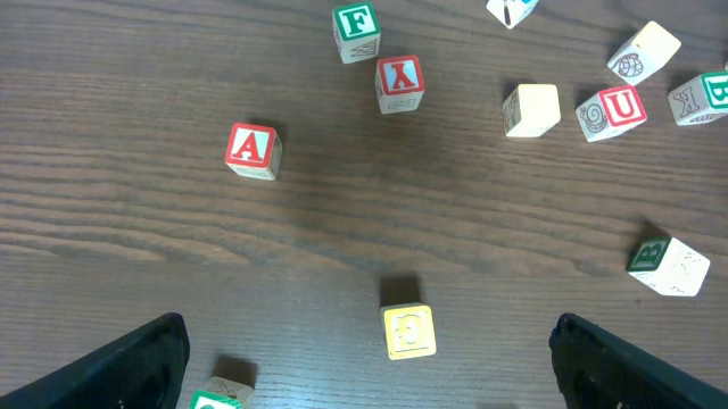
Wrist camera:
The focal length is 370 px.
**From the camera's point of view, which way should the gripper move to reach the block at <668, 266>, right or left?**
Right.

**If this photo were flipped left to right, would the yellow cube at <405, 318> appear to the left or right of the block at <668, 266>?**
Right.

